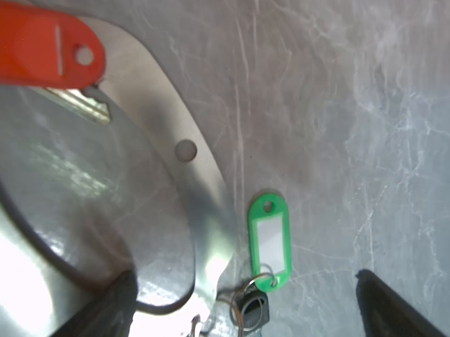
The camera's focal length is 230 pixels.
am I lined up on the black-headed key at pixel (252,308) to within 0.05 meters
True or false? True
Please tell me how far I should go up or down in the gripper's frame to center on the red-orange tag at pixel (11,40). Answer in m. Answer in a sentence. It's 0.086 meters up.
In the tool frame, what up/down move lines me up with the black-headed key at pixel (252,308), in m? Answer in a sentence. Move the gripper 0.034 meters down.
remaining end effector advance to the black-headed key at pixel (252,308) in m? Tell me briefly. 0.011 meters or so.
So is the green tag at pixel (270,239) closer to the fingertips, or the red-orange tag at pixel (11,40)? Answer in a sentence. The answer is the green tag.
